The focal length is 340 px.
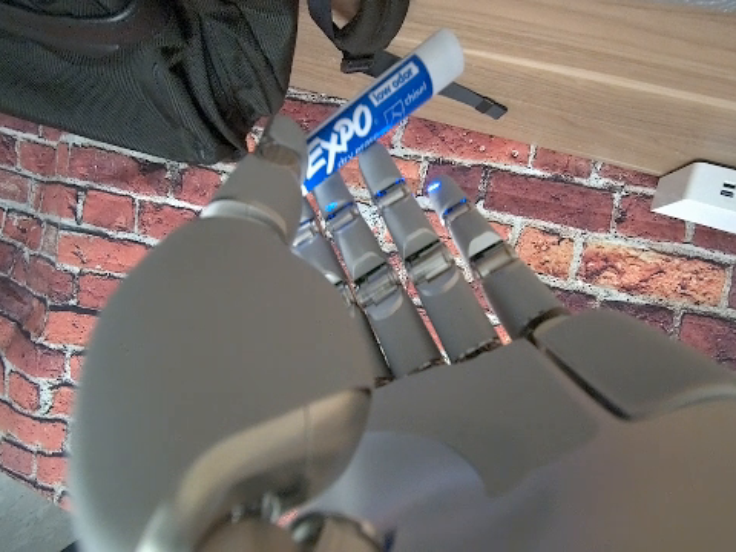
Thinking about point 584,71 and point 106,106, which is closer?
point 106,106

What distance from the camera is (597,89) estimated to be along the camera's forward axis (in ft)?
1.106

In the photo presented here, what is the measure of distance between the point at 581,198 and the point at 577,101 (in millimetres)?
163

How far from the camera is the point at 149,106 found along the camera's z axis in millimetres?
277

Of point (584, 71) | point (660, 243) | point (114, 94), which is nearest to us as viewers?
point (114, 94)

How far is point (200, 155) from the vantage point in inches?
12.10

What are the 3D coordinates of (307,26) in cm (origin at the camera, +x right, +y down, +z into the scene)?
(-6.9, -26.5, 40.5)

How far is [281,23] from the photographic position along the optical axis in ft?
0.708

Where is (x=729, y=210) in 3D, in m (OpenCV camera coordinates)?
(0.417, -0.069, 0.377)

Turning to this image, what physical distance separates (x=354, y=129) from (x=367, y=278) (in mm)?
56

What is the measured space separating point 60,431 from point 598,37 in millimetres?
987

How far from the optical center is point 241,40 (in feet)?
0.762

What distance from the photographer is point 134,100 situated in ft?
0.900

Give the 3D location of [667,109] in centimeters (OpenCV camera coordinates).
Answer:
(29.8, -15.1, 32.9)

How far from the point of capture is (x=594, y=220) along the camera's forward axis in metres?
0.484

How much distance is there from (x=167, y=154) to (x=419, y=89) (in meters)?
0.272

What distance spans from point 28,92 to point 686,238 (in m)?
0.732

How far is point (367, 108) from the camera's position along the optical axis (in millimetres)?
135

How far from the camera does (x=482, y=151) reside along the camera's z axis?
1.682 ft

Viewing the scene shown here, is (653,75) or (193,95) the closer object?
(193,95)

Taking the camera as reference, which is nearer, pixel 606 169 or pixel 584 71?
pixel 584 71

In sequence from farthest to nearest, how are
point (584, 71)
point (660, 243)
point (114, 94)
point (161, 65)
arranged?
1. point (660, 243)
2. point (584, 71)
3. point (114, 94)
4. point (161, 65)

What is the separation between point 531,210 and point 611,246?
12.0 cm
